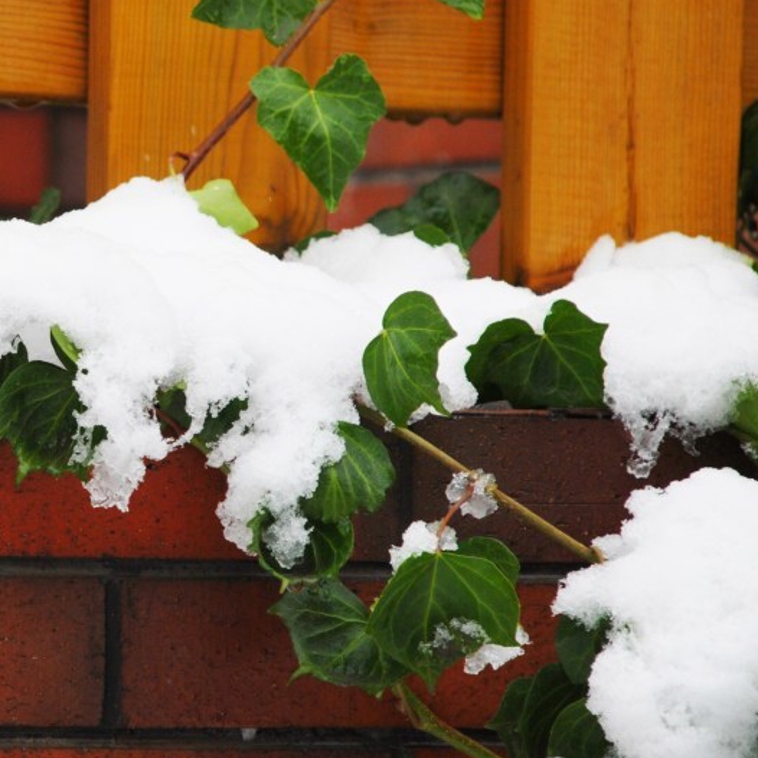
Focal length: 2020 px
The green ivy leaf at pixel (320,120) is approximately 5.1 centimeters in width.
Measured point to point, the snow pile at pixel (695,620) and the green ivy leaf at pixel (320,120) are 23.7 centimeters apart.
